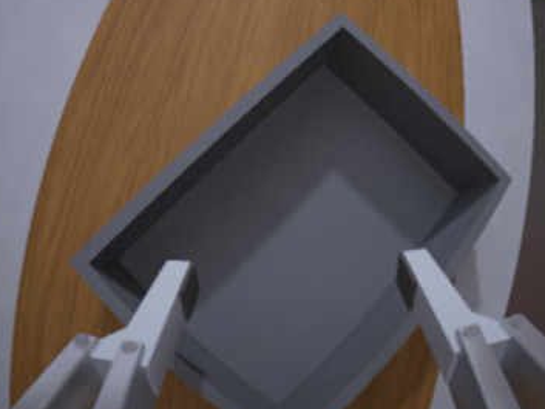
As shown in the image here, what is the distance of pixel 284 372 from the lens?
7.70 inches

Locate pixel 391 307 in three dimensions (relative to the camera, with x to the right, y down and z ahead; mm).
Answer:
(61, 57, 183)

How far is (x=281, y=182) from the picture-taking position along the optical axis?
20.6 centimetres

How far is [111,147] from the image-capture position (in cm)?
20.0

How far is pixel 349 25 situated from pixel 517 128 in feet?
0.54

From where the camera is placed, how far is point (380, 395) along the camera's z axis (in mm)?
202

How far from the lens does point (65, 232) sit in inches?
7.57

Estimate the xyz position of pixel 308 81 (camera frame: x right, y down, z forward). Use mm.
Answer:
(22, -75, 214)

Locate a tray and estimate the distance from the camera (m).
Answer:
[301, 232], 0.205 m

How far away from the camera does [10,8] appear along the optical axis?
199 millimetres

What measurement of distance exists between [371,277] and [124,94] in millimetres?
182

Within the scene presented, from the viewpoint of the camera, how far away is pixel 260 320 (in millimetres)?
197

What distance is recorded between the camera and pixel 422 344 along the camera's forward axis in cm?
20.8

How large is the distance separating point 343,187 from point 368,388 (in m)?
0.12
